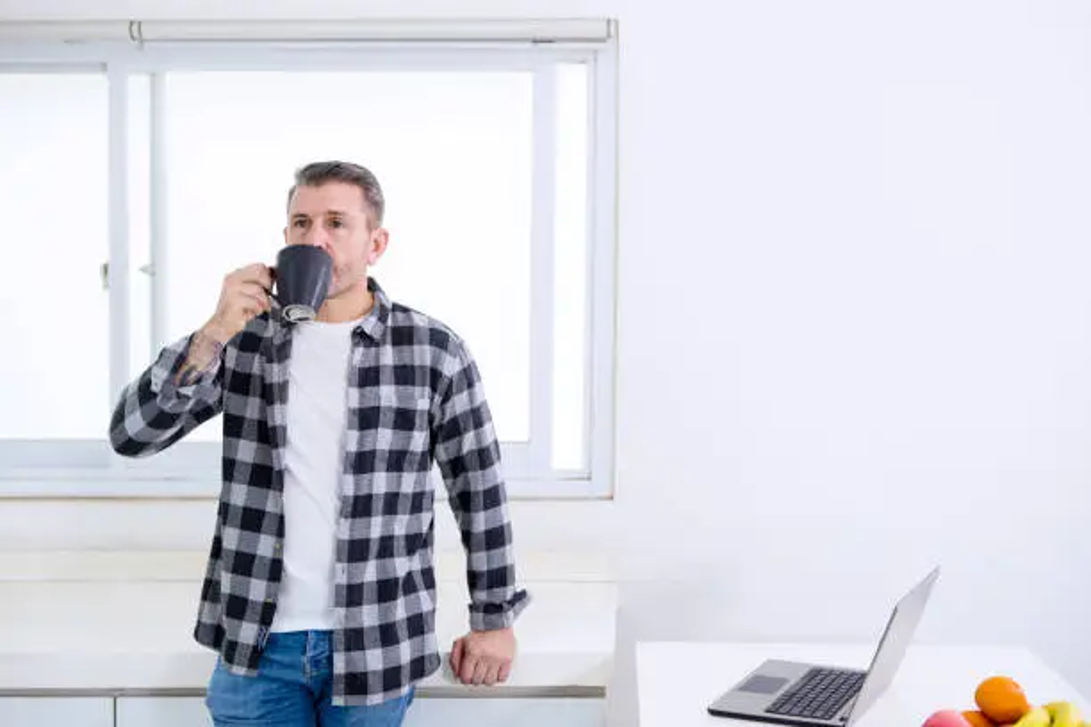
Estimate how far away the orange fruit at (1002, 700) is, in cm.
156.5
